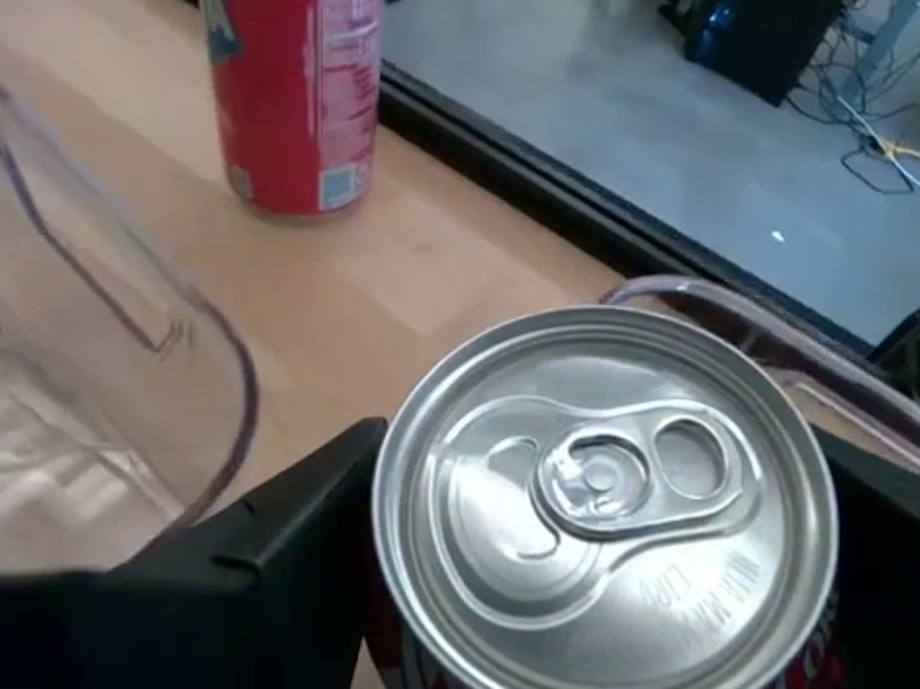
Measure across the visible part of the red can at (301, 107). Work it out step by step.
Actual size ~ 6.3 cm
Endpoints: (216, 107), (376, 107)
Size in pixels = 376 - 216 = 160 px
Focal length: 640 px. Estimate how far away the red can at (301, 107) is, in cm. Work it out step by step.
Depth = focal length * actual size / size in pixels = 640 * 6.3 / 160 = 25.2 cm
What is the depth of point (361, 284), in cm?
27.5
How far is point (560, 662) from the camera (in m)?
0.063
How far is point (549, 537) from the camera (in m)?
0.069
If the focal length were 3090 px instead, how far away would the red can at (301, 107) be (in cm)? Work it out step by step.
Depth = focal length * actual size / size in pixels = 3090 * 6.3 / 160 = 121.7 cm
